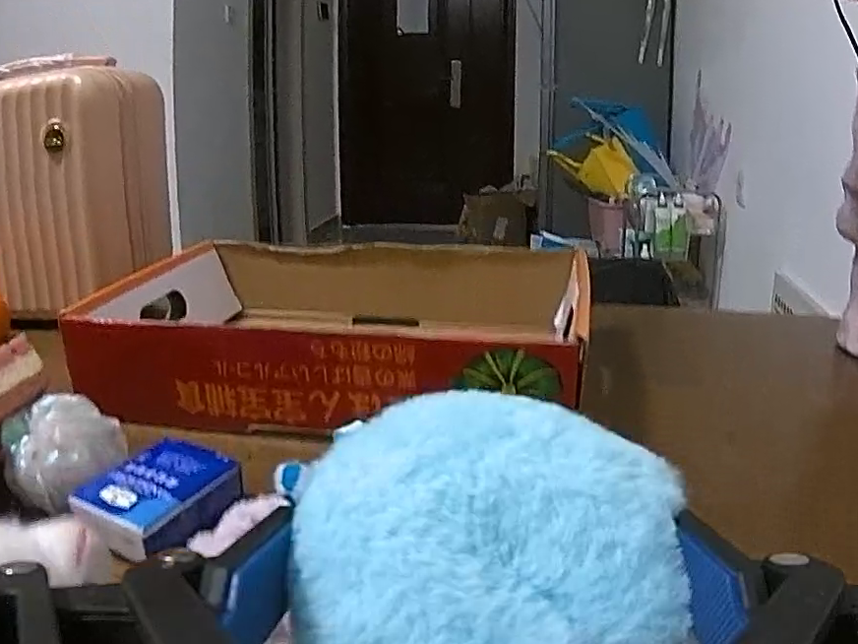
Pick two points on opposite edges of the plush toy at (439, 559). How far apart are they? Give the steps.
Real size ≈ 6.6 cm
Edge pixels: (290, 570), (678, 543)
Size in the image = √((678 - 290)² + (570 - 543)²) = 389 px
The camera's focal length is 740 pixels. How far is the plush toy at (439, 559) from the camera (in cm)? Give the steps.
Depth = focal length × real size / size in the image = 740 × 6.6 / 389 = 12.6 cm
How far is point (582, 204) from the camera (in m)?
3.04
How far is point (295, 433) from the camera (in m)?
0.42
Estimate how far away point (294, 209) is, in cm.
401.4
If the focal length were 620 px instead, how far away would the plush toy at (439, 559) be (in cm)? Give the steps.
Depth = focal length × real size / size in the image = 620 × 6.6 / 389 = 10.5 cm
